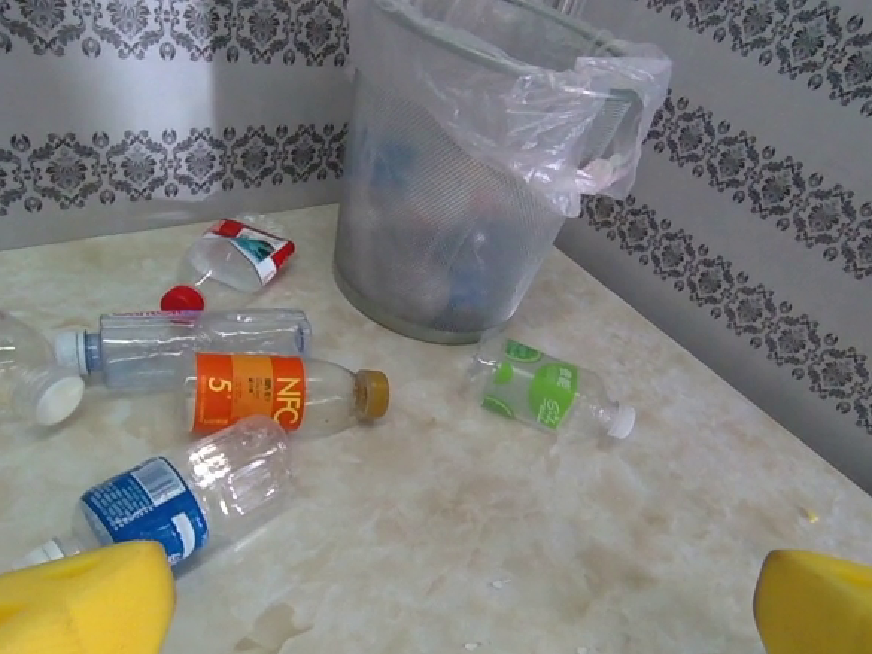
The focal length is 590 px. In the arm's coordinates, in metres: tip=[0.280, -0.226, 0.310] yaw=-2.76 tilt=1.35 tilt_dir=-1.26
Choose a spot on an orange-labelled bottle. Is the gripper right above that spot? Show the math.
Orange-labelled bottle: pixel (269, 395)
Where the gripper would land: below the picture
Error right in the picture ≈ -0.073 m
Error up in the picture ≈ 0.261 m
Picture right, in the arm's axes = (cos(yaw), sin(yaw)) = (cos(-2.76), sin(-2.76)) = (-0.928, -0.372)
Picture up, in the arm's axes = (-sin(yaw), cos(yaw)) = (0.372, -0.928)
Move = error right · picture right + error up · picture up = -0.073 · (-0.928, -0.372) + 0.261 · (0.372, -0.928) = (0.165, -0.215) m
New position = tip + move = (0.280, -0.226) + (0.165, -0.215) = (0.445, -0.441) m
Length of the move = √(0.165² + (-0.215)²) = 0.271 m
Lined up (within 0.02 m)? 0.271 ≥ 0.02, so no
